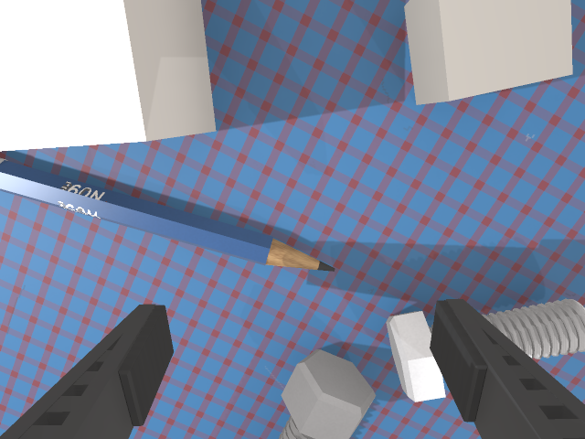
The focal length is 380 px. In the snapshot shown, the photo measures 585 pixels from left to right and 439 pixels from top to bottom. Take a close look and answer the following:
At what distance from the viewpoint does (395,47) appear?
0.109 metres

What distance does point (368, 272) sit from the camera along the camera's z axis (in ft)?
0.418

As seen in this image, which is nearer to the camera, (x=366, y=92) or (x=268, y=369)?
(x=366, y=92)

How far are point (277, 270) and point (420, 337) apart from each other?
0.050 m

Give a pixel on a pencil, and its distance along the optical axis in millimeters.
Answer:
(151, 217), 115 millimeters

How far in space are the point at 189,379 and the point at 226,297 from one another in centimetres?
3.7

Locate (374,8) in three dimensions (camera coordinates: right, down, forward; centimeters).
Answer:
(2.3, -6.0, 10.7)

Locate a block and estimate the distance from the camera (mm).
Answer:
[485, 45], 83 mm

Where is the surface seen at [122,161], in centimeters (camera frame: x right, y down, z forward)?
(-5.5, -1.9, 12.1)

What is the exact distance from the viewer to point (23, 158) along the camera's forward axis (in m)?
0.122

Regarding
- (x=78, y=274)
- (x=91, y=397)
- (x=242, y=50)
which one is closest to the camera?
(x=91, y=397)

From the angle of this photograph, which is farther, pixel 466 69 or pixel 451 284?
pixel 451 284

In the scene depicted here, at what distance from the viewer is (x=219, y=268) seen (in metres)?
0.129

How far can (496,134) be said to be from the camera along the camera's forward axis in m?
0.114

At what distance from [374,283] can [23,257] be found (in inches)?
4.82

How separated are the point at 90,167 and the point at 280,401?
0.353ft

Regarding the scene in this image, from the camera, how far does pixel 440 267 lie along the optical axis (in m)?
0.126

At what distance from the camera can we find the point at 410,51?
10.8 centimetres

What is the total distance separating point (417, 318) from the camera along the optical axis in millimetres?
115

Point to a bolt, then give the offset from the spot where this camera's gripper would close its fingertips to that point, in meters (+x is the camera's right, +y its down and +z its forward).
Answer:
(520, 326), offset (0.066, 0.006, 0.021)
